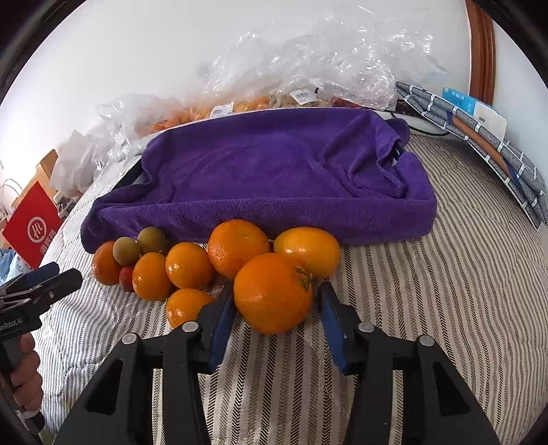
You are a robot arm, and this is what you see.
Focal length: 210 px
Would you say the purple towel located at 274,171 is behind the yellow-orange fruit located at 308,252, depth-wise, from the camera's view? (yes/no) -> Yes
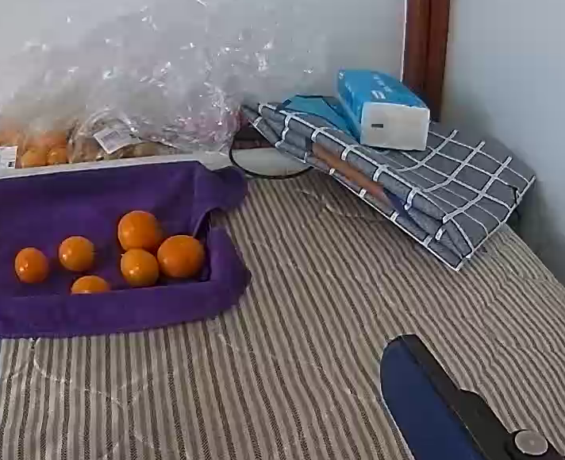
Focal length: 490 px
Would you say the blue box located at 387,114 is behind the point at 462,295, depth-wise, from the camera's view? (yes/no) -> Yes
